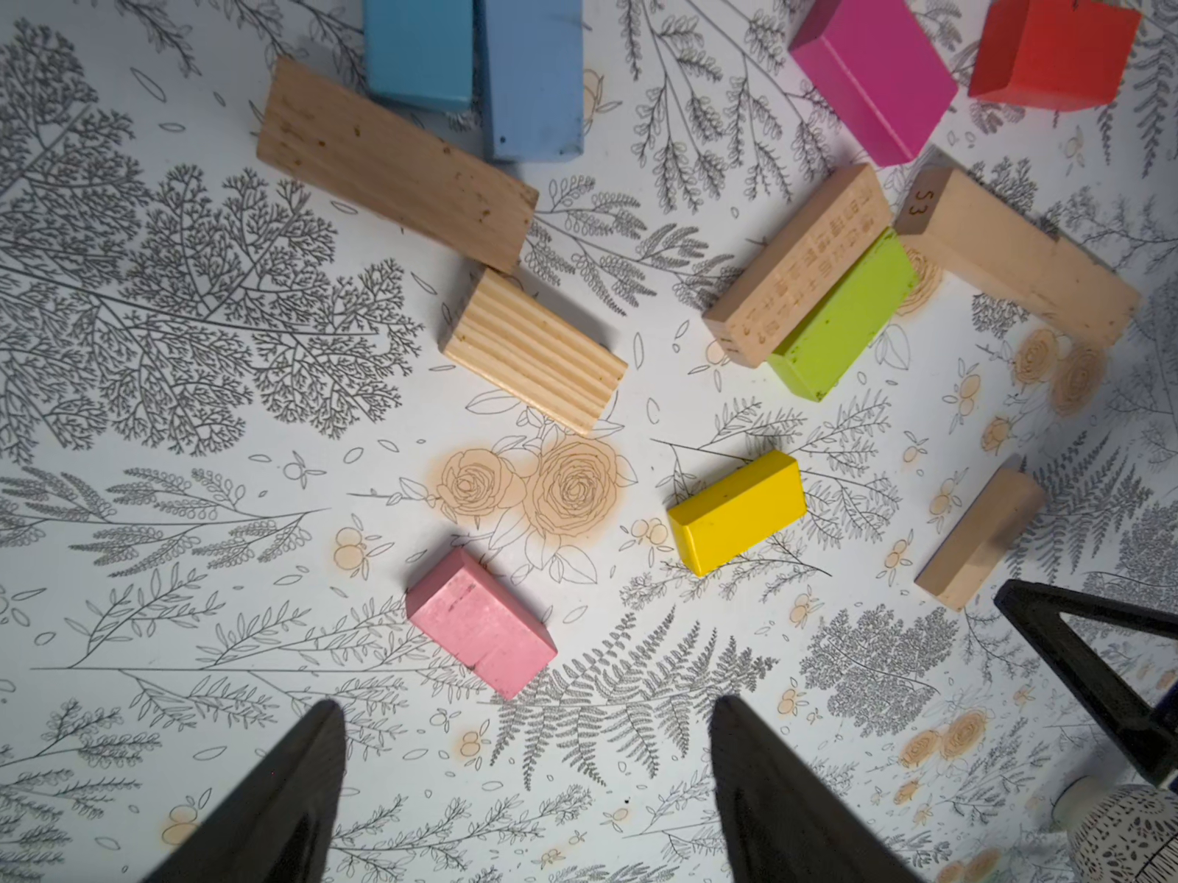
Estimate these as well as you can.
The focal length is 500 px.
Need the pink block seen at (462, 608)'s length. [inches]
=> I'd say 2.4 inches.
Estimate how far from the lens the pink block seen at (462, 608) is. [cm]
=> I'd say 18.6 centimetres.
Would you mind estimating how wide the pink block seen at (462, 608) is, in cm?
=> I'd estimate 3.1 centimetres.
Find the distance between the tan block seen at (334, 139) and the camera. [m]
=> 0.132 metres, roughly.
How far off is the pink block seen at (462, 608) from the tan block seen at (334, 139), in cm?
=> Close to 14.8 centimetres.
